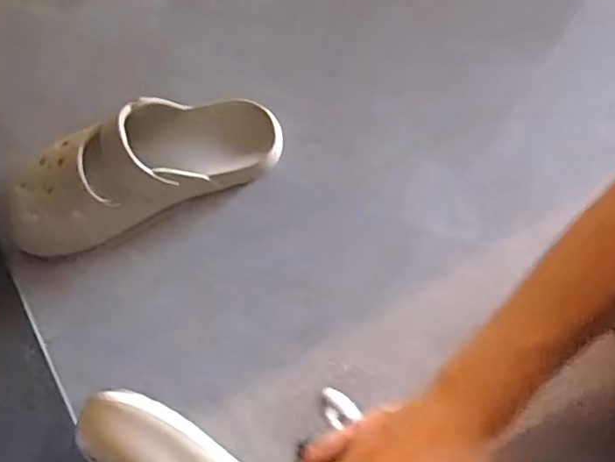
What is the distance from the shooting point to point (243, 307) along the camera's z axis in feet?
1.769

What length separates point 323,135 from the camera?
2.012 ft

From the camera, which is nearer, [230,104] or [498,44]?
[230,104]

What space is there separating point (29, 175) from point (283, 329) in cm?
26.3

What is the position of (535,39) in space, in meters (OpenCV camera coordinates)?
(0.246, -0.207, 0.662)

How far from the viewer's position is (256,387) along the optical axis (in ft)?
1.678

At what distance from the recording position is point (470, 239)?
1.879 ft

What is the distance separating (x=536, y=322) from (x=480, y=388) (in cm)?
5.4

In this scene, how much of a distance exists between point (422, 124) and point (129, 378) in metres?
0.380

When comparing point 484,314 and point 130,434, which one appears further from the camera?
point 484,314

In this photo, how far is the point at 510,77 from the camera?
2.088ft

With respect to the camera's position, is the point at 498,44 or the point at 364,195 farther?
the point at 498,44

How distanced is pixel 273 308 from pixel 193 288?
0.075m

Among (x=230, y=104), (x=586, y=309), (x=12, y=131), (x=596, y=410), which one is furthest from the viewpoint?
(x=12, y=131)

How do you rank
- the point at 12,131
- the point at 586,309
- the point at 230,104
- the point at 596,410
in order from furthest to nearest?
the point at 12,131
the point at 230,104
the point at 596,410
the point at 586,309

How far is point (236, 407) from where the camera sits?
0.503 m

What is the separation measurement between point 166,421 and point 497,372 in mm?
219

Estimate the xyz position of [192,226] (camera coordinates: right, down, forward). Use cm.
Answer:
(-10.8, -0.4, 55.8)

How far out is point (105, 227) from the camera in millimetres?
522

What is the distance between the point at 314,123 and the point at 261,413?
0.948 feet

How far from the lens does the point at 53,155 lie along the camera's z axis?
0.531m

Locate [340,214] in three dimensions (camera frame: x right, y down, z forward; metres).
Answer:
(0.031, -0.016, 0.579)

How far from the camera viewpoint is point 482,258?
1.843 feet
